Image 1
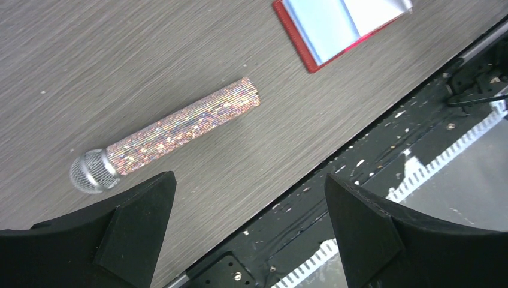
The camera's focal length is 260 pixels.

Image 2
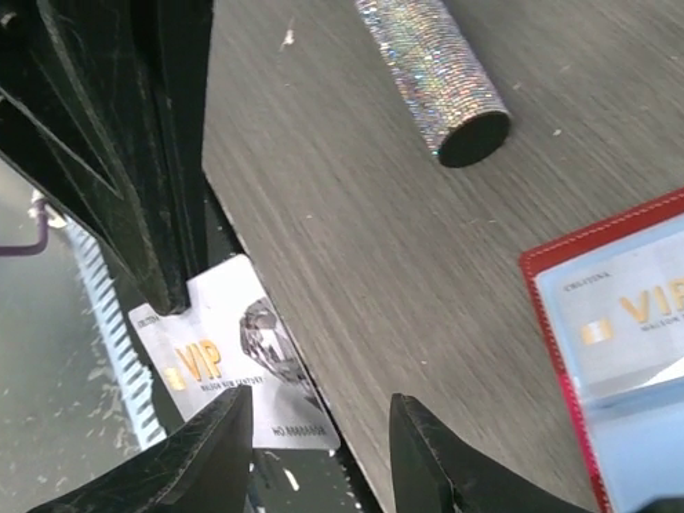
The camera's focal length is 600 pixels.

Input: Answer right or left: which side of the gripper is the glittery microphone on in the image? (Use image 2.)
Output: Right
